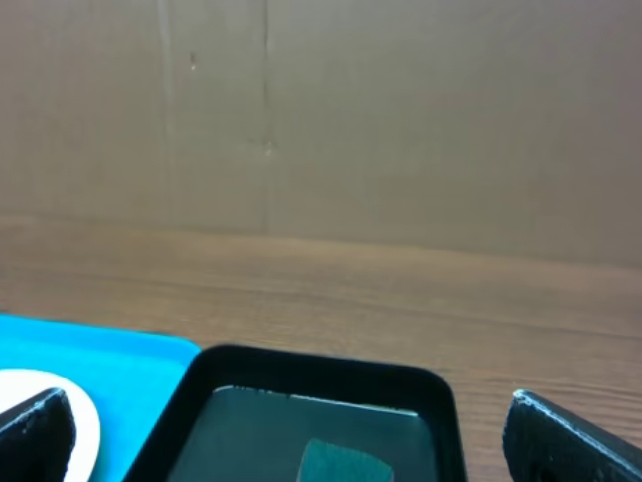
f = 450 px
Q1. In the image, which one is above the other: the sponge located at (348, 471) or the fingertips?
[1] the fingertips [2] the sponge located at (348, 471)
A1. [1] the fingertips

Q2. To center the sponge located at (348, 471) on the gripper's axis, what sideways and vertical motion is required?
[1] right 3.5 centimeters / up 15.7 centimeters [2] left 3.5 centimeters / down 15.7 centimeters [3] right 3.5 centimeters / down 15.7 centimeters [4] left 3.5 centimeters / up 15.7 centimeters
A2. [3] right 3.5 centimeters / down 15.7 centimeters

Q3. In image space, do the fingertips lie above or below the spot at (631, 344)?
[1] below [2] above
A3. [1] below

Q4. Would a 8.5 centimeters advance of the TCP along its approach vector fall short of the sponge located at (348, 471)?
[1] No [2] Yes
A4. [2] Yes

